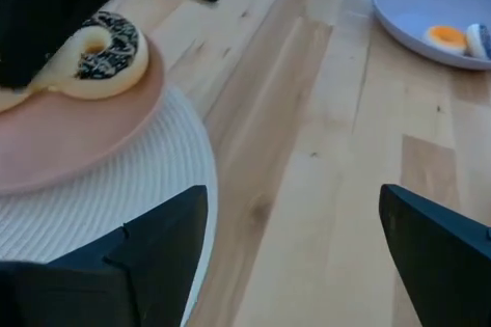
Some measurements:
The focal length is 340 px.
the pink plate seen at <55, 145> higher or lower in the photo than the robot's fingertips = higher
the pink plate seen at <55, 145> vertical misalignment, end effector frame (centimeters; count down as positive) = 2.5
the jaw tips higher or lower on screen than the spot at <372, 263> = higher
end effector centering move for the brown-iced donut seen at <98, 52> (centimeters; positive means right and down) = -14.0, -3.4
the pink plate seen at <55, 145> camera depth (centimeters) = 23.2
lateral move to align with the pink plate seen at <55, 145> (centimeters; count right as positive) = -15.7
